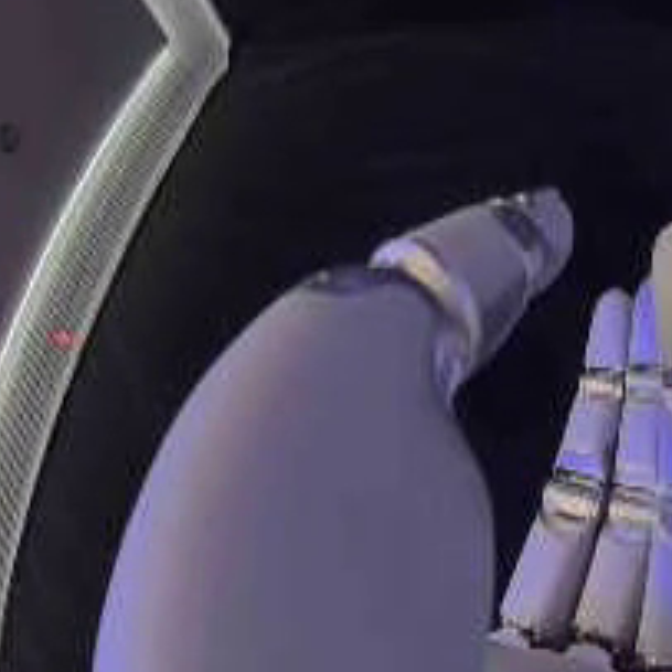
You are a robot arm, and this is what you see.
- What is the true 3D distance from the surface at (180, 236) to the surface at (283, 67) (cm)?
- approx 46.5 cm
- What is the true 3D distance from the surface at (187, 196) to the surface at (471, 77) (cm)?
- approx 76.4 cm
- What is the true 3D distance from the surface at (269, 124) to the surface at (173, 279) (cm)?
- approx 37.1 cm
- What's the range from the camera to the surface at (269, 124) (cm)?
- The camera is 108.3 cm from the surface at (269, 124).
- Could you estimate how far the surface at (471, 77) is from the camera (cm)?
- I'd say 72.7 cm.
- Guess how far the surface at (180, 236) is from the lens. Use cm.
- 108.9 cm or so.
